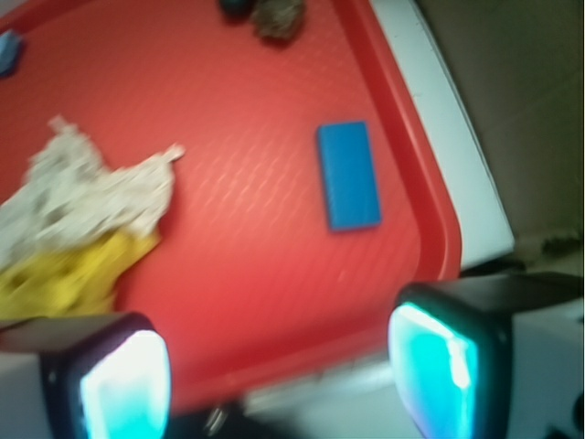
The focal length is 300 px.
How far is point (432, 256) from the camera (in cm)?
18.3
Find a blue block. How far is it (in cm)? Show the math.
Location: (344, 142)
Opposite edges: (342, 123), (356, 228)
Span in pixels = √((356 - 342)² + (228 - 123)²) = 106 px
True span ≈ 6.7 cm
Distance = focal length · true span / span in pixels = 300 · 6.7 / 106 = 19.0 cm
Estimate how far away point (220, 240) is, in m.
0.193
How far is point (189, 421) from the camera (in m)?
0.169
